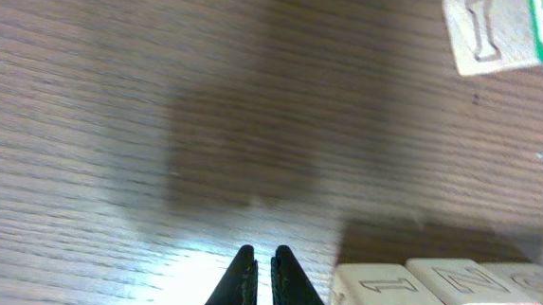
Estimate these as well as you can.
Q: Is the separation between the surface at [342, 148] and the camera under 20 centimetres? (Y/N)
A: Y
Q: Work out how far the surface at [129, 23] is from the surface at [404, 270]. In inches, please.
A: about 5.2 inches
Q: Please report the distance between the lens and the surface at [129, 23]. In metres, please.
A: about 0.100 metres
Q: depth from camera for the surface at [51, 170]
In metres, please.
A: about 0.103 metres
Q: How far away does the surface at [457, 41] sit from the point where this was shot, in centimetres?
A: about 11.2 centimetres
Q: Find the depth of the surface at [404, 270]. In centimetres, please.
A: about 11.9 centimetres
